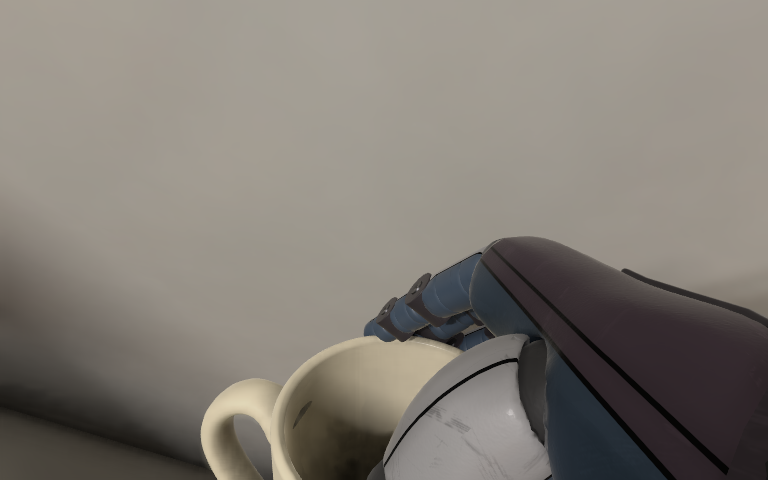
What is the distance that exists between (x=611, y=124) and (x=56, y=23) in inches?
9.19

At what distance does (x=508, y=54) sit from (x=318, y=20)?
7.4cm

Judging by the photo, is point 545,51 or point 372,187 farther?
point 372,187

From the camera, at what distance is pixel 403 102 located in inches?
7.74

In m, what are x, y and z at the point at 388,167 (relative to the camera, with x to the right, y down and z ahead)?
(0.002, -0.036, 0.226)

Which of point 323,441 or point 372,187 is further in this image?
point 372,187

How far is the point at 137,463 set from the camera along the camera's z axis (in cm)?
77.4

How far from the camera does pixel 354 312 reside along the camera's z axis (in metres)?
0.342

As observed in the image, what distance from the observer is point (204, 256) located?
0.304 m

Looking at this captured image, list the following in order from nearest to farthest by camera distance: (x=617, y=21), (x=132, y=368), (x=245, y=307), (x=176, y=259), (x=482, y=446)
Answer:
(x=482, y=446) → (x=617, y=21) → (x=176, y=259) → (x=245, y=307) → (x=132, y=368)

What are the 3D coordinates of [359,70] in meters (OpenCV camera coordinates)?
(-0.010, -0.070, 0.187)

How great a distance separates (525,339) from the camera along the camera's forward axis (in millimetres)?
79

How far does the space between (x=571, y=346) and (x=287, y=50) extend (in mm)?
162

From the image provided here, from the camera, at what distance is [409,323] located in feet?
0.511

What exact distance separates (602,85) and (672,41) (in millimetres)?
26

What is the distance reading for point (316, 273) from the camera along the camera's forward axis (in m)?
0.306

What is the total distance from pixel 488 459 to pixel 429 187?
0.570 feet

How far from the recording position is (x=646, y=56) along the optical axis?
170 mm

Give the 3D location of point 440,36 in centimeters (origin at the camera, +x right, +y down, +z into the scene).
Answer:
(2.1, -7.7, 17.2)

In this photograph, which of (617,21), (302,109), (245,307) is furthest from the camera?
(245,307)

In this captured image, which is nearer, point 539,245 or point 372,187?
point 539,245

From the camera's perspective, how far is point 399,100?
0.643 feet

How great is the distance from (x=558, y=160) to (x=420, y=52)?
84 millimetres
